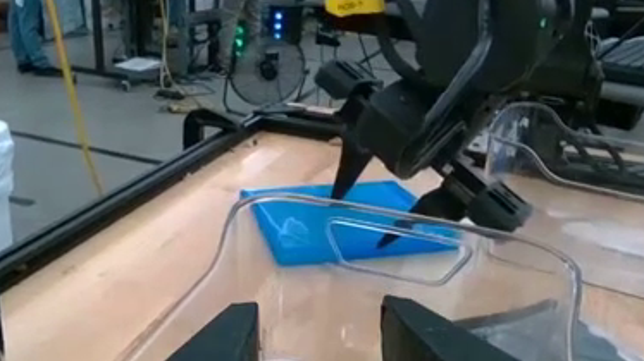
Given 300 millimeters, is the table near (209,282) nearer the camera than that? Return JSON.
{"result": false}
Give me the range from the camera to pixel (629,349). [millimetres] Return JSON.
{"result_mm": 393}
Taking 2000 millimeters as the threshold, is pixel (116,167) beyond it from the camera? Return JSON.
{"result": true}
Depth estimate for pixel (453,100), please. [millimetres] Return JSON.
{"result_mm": 334}
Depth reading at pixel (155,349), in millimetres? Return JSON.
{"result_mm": 337}
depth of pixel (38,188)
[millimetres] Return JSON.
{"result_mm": 2341}
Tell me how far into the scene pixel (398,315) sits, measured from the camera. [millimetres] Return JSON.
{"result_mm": 96}
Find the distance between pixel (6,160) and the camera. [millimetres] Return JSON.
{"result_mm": 1416}
